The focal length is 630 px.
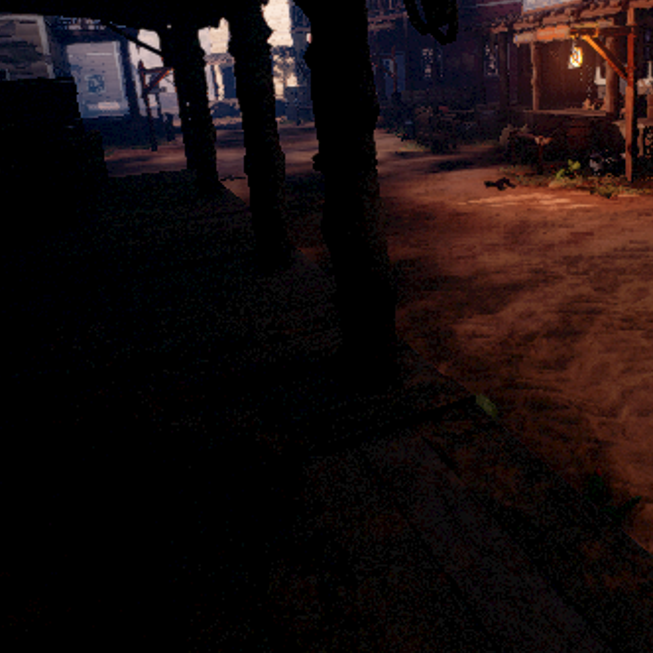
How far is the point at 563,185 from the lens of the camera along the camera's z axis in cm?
1177

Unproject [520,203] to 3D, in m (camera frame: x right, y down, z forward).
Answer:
(3.57, -2.23, 10.87)

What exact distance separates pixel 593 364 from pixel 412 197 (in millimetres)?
7664

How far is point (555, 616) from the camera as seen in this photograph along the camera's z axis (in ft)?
6.52

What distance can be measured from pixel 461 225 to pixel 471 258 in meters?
1.87

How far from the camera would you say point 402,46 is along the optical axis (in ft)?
98.6

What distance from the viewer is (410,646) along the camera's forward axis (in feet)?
6.57

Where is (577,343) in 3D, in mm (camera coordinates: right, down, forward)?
(2349, 153, 5651)

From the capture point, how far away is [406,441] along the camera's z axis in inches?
115

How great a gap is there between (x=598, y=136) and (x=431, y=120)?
25.4 ft

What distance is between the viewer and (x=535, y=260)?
7.88 meters

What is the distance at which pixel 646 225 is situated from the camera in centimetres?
880

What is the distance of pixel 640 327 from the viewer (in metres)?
5.76

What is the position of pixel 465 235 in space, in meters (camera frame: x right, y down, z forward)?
(2.18, -1.41, 9.39)

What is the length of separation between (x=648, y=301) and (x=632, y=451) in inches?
106

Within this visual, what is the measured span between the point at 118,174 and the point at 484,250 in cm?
1399

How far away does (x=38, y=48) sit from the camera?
22.8 m
